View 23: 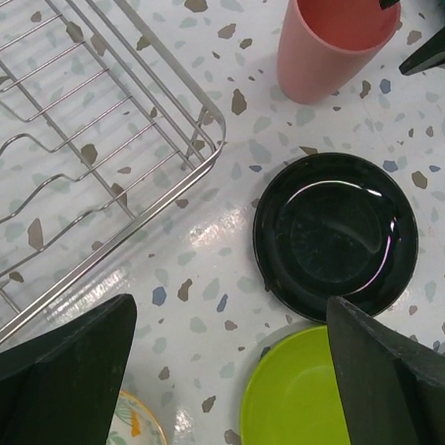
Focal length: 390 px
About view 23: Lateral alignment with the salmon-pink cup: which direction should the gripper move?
Right.
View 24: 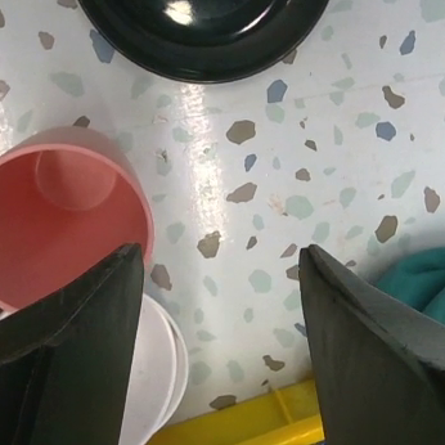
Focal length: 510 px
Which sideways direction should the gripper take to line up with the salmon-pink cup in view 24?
Left.
